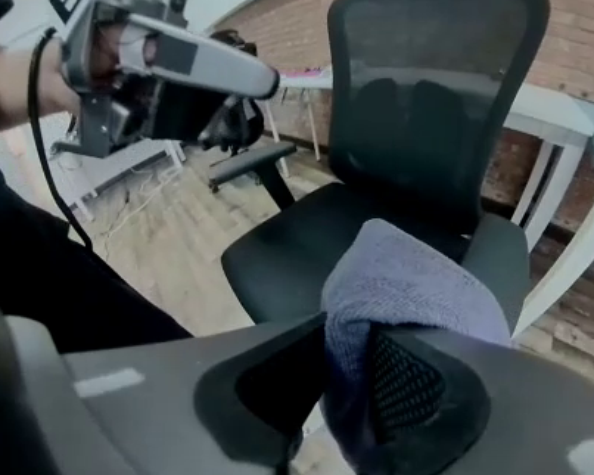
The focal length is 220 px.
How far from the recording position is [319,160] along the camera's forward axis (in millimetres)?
1835

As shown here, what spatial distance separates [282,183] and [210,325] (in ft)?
2.412

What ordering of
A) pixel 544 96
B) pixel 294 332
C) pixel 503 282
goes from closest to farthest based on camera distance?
1. pixel 294 332
2. pixel 503 282
3. pixel 544 96

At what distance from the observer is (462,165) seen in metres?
0.357

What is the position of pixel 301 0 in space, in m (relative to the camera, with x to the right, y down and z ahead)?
(-0.071, -1.639, 1.083)

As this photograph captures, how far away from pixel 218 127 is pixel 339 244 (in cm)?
130.6

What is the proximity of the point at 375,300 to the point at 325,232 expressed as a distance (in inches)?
18.71

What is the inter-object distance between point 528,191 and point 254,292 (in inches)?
48.63

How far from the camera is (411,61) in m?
0.338

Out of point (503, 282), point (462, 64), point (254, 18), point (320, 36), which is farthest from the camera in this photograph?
point (254, 18)

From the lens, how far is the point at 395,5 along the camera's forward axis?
0.993ft

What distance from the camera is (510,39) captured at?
0.571 feet

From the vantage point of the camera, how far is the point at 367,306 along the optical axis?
0.092 metres

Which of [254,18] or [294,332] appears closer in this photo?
[294,332]

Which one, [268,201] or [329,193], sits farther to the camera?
[268,201]

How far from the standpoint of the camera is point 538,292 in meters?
0.363

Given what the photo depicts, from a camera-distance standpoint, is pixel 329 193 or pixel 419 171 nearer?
pixel 419 171

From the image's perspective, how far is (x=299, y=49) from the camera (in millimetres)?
1385

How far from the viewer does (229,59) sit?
0.378 ft

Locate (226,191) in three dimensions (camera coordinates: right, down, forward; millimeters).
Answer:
(-577, -361, 1792)

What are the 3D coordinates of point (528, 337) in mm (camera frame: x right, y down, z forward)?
(847, 430, 548)

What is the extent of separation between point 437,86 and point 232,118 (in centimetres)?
140.9

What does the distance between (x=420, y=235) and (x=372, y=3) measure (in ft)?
1.924
